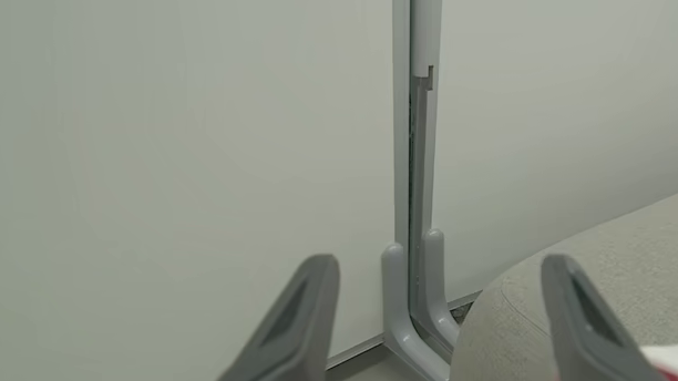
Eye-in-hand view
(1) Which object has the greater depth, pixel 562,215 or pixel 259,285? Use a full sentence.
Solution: Given pixel 562,215 and pixel 259,285, the farther one from the lens is pixel 562,215.
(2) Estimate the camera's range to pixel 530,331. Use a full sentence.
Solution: The distance between the lens and pixel 530,331 is 487 millimetres.
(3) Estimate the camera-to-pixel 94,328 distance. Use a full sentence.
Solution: From the viewpoint of this photo, pixel 94,328 is 645 millimetres away.
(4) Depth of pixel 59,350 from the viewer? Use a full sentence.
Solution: Pixel 59,350 has a depth from the camera of 633 millimetres.
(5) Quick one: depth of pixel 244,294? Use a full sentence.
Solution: The z-distance from the camera to pixel 244,294 is 725 millimetres.
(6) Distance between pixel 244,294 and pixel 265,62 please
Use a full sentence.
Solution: The distance separating pixel 244,294 and pixel 265,62 is roughly 289 millimetres.
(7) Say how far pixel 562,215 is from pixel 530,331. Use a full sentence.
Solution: A straight line from pixel 562,215 to pixel 530,331 would be 593 millimetres long.
